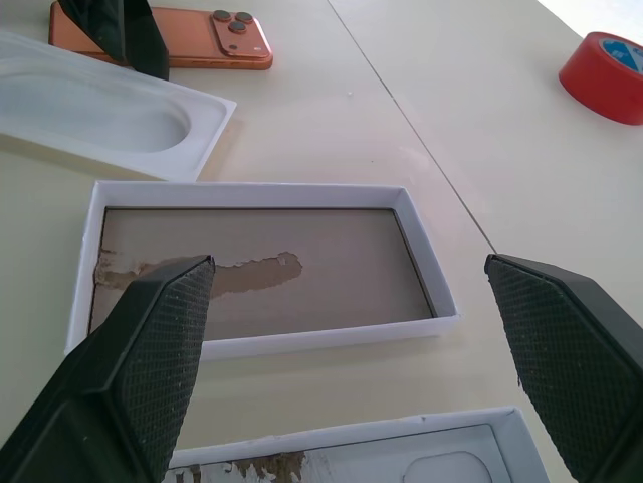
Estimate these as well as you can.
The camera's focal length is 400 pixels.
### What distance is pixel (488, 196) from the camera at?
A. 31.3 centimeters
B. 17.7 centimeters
A

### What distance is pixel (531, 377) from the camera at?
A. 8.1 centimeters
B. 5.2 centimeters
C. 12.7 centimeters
A

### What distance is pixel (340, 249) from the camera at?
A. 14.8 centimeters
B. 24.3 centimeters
B

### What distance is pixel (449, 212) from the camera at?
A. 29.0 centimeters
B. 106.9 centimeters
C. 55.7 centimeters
A

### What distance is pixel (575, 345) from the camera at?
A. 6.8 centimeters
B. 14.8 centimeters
A

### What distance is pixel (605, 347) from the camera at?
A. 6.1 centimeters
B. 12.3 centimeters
A

